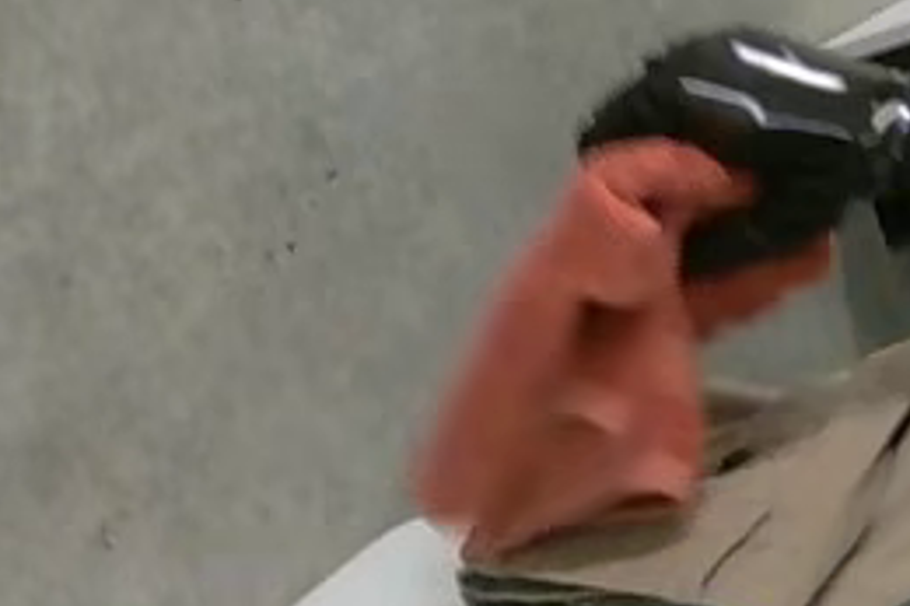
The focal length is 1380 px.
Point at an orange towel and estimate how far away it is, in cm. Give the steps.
Location: (572, 404)
Edges: (498, 552), (726, 174)
Span in pixels = sqrt((726 - 498)^2 + (552 - 174)^2) = 441 px
Actual span: about 20.2 cm
Distance = focal length * actual span / span in pixels = 1380 * 20.2 / 441 = 63.2 cm
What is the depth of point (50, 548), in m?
0.75
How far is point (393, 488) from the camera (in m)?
0.98
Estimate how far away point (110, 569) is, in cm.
78.2
